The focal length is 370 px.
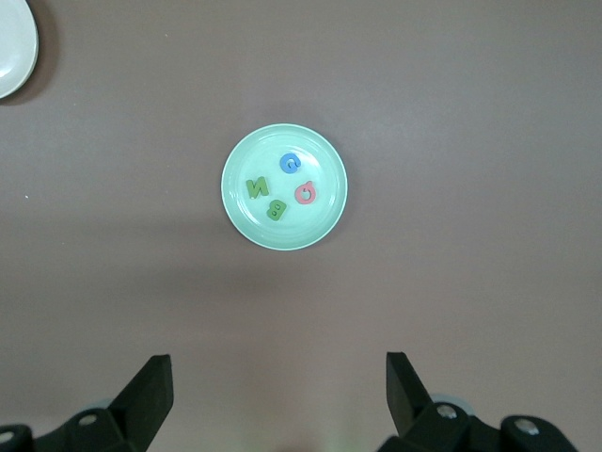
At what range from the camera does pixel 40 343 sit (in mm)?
647

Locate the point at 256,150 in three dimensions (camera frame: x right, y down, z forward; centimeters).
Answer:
(-7.5, -12.4, 58.3)

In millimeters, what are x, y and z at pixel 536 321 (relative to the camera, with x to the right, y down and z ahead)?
(404, 163, 624)

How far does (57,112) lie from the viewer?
0.58 metres

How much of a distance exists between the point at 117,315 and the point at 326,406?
40.7 centimetres

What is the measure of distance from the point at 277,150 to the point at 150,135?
0.687 ft

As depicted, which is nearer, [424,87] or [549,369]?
[424,87]

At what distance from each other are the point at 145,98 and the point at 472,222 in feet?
1.87

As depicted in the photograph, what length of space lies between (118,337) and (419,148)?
61.2cm

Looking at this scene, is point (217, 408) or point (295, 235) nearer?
point (295, 235)

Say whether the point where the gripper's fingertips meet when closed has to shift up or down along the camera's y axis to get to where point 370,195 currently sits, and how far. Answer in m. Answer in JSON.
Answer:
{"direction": "up", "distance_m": 0.112}

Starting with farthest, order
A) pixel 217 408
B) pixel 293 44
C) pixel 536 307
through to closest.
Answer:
pixel 217 408
pixel 536 307
pixel 293 44

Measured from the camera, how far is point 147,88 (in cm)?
57.6

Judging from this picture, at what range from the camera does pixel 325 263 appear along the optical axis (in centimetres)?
61.4

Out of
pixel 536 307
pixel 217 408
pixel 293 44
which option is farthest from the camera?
pixel 217 408

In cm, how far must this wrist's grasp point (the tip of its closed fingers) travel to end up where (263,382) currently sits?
53.7

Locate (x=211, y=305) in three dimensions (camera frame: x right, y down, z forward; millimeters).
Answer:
(-159, 135, 630)

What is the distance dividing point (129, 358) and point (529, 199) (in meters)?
0.74

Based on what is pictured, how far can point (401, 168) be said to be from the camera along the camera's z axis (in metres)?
0.59

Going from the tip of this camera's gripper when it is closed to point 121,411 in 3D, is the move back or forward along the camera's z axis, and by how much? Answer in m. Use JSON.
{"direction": "back", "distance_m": 0.051}

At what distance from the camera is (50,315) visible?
25.15 inches

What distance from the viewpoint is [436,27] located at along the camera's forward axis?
21.86 inches

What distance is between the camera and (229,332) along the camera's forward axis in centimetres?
63.7

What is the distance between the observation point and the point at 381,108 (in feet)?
1.89

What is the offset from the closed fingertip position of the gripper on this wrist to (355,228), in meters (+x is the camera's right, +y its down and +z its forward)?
(0.097, -0.058, 0.441)

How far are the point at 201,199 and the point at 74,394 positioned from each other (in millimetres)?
437

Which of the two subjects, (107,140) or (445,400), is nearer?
(107,140)
